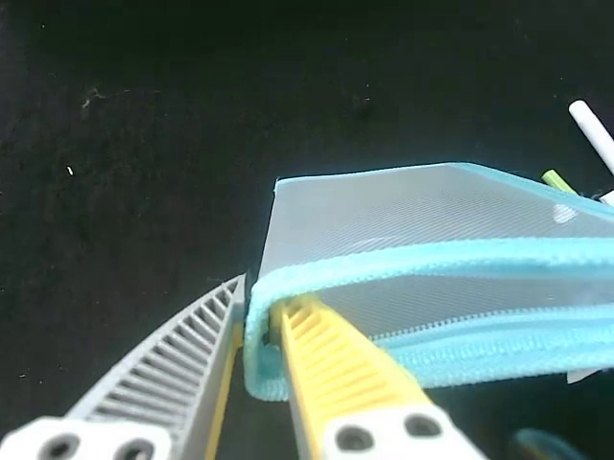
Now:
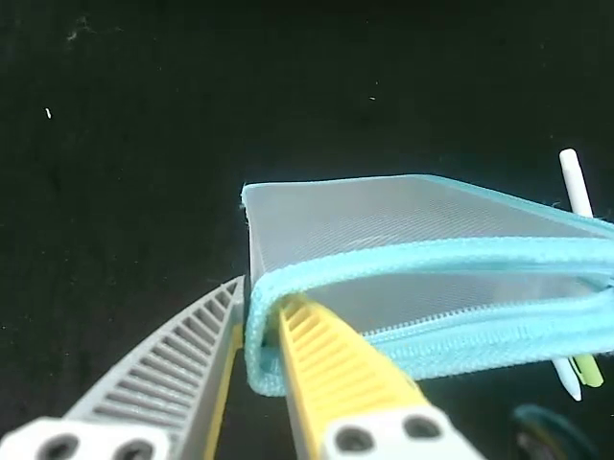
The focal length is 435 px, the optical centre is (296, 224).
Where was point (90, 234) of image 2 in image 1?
[119, 274]
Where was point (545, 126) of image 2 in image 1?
[547, 85]
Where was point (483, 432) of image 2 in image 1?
[580, 417]
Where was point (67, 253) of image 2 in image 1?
[99, 297]
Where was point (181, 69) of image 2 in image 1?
[185, 110]
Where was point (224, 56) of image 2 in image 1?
[223, 91]
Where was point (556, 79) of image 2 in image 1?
[544, 42]
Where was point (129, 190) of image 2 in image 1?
[151, 226]
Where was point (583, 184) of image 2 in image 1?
[606, 131]
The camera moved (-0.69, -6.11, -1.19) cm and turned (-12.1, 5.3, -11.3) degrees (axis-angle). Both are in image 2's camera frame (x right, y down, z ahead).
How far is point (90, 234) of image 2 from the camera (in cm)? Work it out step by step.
Same point in image 1: (119, 274)
Lens distortion: small
With the camera's turn undone = (119, 274) rotated by (12.1, -5.3, 11.3) degrees = (71, 141)
Disparity in y = 141 - 234 = -93 px
Pixels from centre = 141 - 224 = -83 px
Depth = (focal length * move down - pixels from centre * move ahead) / disparity = (435 * (-6.11) - (-83) * (-1.19)) / (-93) = (-2657.85 - 98.77) / (-93) = -2756.62 / (-93) = 29.6 cm
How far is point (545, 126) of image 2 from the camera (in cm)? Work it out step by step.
Same point in image 1: (547, 85)
Lens distortion: small
With the camera's turn undone = (547, 85) rotated by (12.1, -5.3, 11.3) degrees = (545, 38)
Disparity in y = 38 - 126 = -88 px
Pixels from centre = 38 - 224 = -186 px
Depth = (focal length * move down - pixels from centre * move ahead) / disparity = (435 * (-6.11) - (-186) * (-1.19)) / (-88) = (-2657.85 - 221.34) / (-88) = -2879.19 / (-88) = 32.7 cm
